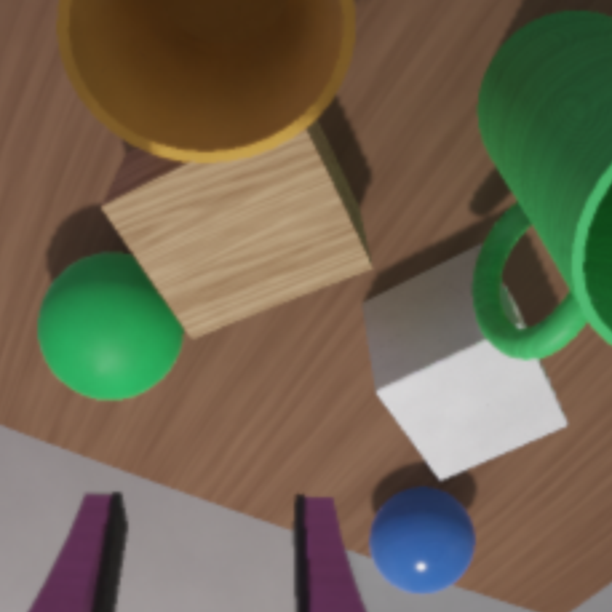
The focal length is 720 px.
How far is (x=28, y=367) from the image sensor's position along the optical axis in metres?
0.316

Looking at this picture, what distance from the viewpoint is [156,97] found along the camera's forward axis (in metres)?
0.193

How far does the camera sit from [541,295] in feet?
0.992

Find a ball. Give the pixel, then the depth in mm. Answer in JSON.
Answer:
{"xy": [108, 327], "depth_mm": 243}

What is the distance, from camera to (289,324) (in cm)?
30.8

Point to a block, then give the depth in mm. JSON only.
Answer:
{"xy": [239, 228], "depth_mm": 232}

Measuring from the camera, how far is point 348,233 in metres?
0.234

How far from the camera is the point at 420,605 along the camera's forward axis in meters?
1.889

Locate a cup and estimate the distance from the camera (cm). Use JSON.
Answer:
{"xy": [207, 22], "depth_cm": 23.2}

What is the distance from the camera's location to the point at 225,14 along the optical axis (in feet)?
0.756
